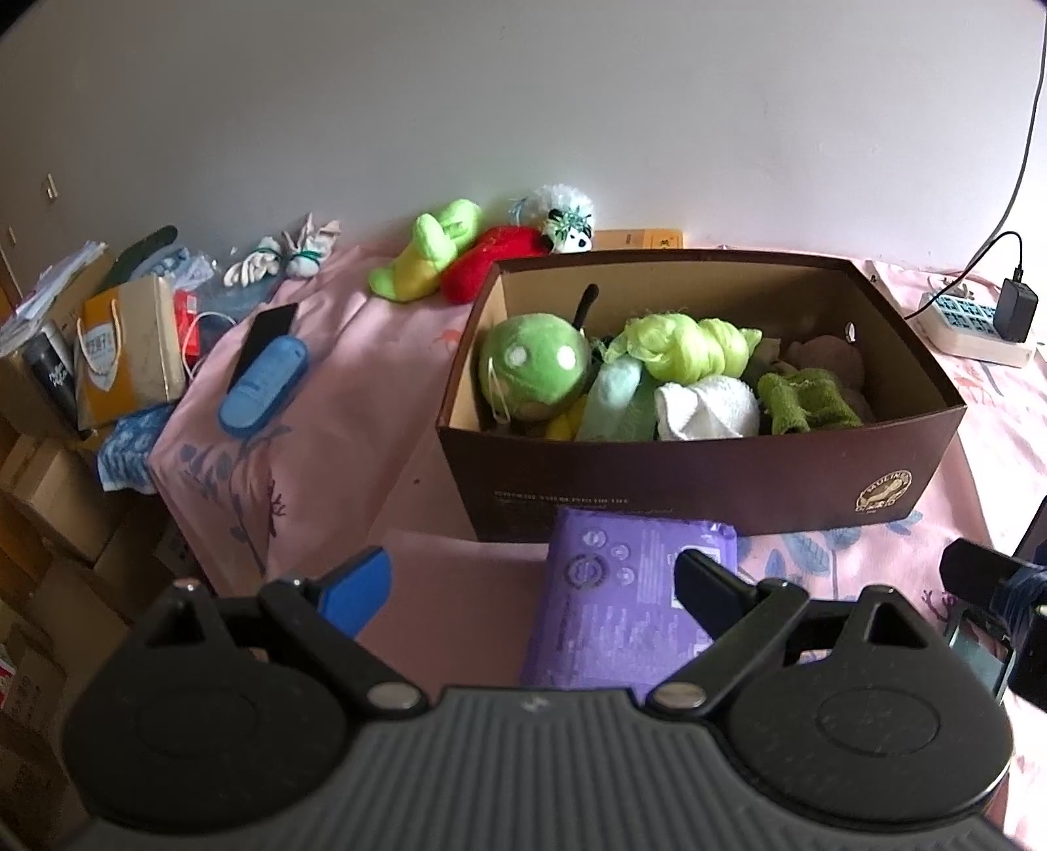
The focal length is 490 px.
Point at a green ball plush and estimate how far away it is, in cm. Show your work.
Pixel: (534, 366)
Endpoints: (478, 371), (590, 363)
Size in the image = √((590 - 478)² + (371 - 363)²) = 112 px
Physical size ≈ 7.7 cm
Depth = focal length × physical size / size in the image = 490 × 7.7 / 112 = 33.7 cm
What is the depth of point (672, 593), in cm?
22.2
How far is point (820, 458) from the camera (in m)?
0.23
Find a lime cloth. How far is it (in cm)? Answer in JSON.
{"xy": [688, 344], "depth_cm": 31.4}
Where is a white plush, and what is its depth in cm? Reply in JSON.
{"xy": [565, 218], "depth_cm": 59.1}
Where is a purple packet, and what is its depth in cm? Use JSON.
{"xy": [622, 609], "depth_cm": 21.8}
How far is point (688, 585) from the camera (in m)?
0.13
